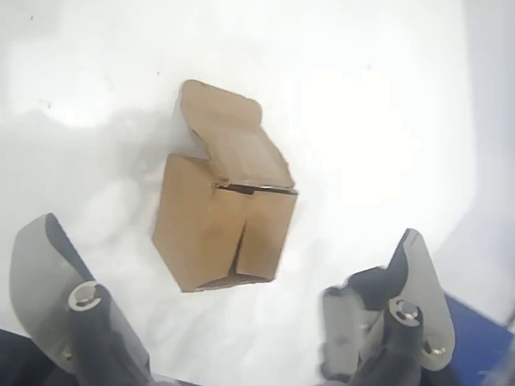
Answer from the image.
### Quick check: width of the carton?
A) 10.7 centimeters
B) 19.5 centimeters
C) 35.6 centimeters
A

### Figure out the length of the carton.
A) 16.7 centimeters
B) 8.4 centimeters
A

